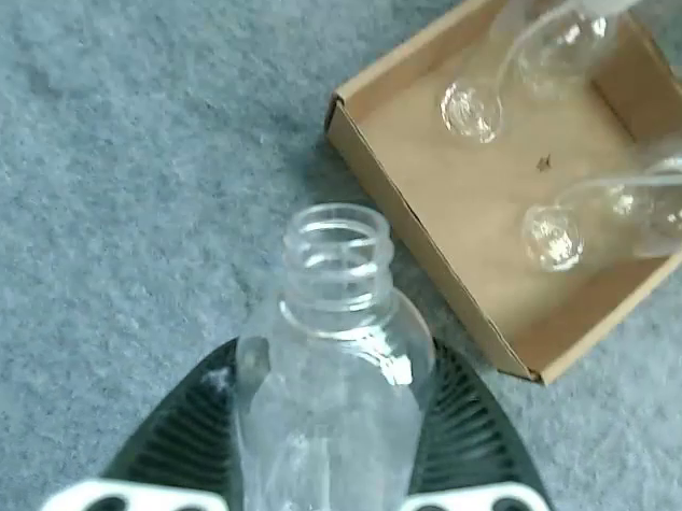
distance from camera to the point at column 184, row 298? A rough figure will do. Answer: 23 centimeters
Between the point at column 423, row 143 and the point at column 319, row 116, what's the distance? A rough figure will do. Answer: 6 centimeters
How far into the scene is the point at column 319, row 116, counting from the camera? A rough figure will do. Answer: 25 centimeters
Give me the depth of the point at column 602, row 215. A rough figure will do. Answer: 26 centimeters
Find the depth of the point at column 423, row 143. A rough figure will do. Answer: 25 centimeters
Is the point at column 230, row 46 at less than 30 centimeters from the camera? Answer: yep
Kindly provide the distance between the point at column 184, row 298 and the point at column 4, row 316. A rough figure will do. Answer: 7 centimeters
